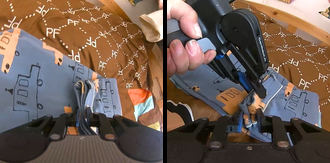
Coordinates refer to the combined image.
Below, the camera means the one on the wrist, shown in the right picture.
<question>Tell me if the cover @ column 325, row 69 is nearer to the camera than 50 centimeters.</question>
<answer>yep</answer>
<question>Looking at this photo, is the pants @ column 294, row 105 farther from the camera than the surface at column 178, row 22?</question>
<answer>yep</answer>
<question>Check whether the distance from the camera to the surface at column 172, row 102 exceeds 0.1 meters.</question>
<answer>yep</answer>
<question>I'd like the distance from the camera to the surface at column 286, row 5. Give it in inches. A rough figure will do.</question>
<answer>20 inches</answer>
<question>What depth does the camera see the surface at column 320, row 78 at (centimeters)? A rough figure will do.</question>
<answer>29 centimeters</answer>
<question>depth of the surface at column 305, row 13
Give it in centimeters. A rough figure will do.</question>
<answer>49 centimeters</answer>
